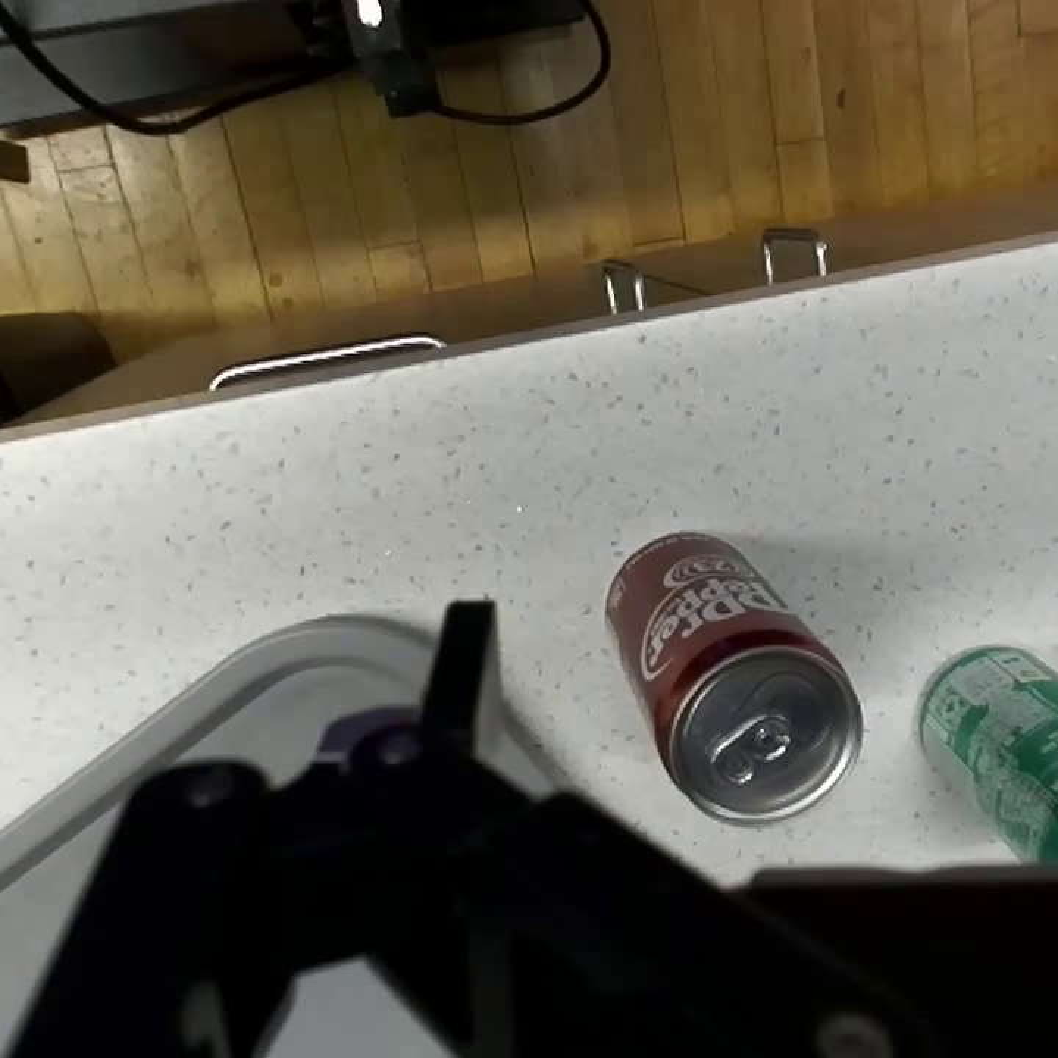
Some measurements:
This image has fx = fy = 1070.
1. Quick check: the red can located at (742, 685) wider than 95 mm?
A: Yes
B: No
B
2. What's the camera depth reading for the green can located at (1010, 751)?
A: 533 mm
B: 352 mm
B
